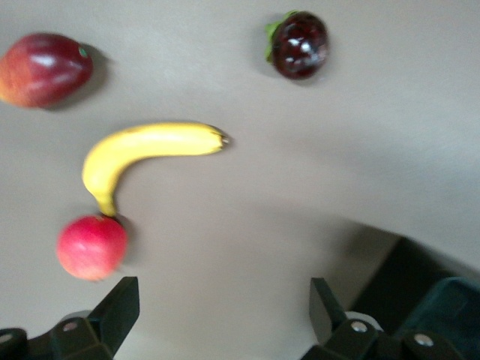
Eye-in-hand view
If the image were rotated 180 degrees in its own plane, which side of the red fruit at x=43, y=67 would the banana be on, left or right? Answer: Left
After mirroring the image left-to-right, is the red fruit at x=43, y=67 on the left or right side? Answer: Right
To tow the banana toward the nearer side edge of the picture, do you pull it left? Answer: Yes
